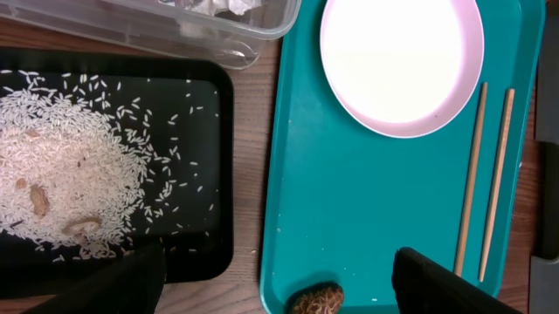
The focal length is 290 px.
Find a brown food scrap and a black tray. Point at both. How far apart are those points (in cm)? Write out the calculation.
Brown food scrap: at (37, 195), depth: about 23.7 cm
Black tray: at (33, 276), depth: about 24.2 cm
Offset in the image plane: about 7.0 cm
Depth offset = 24.2 - 23.7 = 0.5 cm
Distance = sqrt(offset in the image plane^2 + depth offset^2) = sqrt(7.0^2 + 0.5^2) = 7.0 cm
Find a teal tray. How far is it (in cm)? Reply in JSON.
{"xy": [368, 187], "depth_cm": 31.2}
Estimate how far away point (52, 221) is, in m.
0.242
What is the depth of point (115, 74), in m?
0.245
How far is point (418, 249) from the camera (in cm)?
33.4
